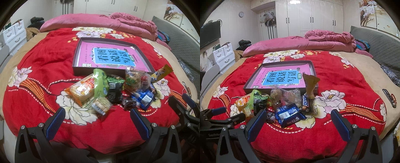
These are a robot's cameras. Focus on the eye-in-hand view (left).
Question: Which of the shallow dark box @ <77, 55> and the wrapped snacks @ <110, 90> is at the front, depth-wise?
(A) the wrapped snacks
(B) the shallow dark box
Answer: A

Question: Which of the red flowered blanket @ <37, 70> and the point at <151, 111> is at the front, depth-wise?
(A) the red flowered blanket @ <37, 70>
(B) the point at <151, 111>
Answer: B

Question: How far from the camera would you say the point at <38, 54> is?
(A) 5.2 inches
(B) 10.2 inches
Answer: B

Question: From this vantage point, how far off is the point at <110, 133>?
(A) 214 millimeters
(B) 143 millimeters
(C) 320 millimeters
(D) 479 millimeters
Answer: B

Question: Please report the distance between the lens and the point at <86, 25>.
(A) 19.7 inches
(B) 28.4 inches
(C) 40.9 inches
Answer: A

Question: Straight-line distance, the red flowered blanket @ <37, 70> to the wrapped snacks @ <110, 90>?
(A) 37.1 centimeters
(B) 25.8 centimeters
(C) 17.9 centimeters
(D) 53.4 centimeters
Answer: B

